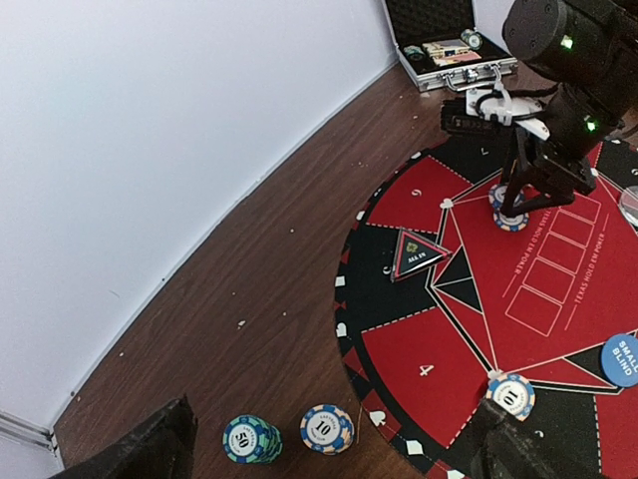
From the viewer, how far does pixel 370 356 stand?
296 mm

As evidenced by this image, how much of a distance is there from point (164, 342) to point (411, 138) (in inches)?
17.93

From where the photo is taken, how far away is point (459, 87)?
52.9cm

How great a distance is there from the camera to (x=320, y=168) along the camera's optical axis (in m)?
0.506

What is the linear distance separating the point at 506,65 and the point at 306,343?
58.9 cm

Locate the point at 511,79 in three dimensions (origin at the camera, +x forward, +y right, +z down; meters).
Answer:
(0.505, 0.339, -0.314)

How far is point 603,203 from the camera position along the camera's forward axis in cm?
29.5

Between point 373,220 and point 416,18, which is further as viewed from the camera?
point 416,18

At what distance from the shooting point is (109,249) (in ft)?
1.368

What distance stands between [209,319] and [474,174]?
0.377 metres

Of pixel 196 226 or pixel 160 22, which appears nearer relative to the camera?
pixel 160 22

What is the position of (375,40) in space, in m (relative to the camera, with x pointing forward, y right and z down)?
(0.643, 0.103, -0.463)

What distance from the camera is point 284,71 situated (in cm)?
52.4

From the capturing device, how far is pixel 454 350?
27.2cm

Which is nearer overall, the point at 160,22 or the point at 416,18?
the point at 160,22

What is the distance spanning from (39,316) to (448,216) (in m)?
0.571

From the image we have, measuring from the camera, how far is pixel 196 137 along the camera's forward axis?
461 mm
